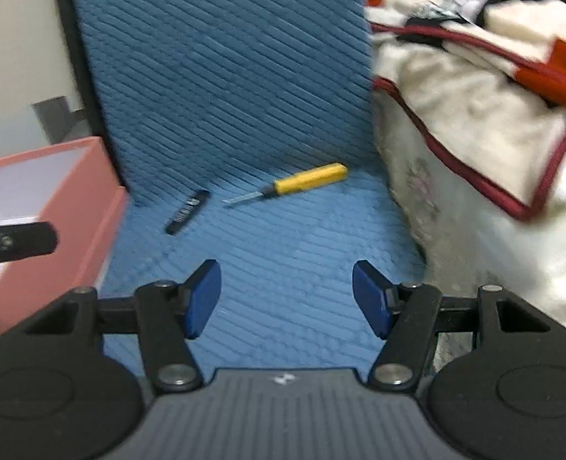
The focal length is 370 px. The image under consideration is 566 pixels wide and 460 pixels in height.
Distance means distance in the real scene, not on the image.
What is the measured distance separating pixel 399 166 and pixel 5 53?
564mm

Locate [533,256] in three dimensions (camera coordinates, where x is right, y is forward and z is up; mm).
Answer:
(145, 179, -21)

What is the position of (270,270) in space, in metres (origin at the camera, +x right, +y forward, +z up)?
(-0.013, 0.378, -0.042)

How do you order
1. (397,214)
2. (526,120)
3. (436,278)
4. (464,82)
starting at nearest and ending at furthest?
1. (526,120)
2. (464,82)
3. (436,278)
4. (397,214)

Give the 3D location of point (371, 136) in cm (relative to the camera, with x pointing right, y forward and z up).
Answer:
(11.4, 45.4, 11.9)

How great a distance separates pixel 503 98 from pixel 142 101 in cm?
40.3

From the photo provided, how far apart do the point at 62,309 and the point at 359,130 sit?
0.426 metres

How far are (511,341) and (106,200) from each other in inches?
18.57

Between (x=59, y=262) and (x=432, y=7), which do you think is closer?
(x=59, y=262)

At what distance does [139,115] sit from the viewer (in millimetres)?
430

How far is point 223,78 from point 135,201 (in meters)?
0.212

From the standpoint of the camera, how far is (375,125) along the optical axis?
45.6cm

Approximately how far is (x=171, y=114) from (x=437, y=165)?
1.059 feet

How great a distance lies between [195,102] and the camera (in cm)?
42.8

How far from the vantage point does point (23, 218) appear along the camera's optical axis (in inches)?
20.51

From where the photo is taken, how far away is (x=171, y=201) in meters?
0.490

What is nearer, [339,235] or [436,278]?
[436,278]

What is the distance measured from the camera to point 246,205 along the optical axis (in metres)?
0.464

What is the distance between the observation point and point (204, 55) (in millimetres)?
392

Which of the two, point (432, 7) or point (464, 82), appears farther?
point (432, 7)

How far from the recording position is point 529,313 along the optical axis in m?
0.072

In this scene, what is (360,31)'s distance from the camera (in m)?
0.370

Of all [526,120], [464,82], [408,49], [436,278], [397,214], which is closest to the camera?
[526,120]
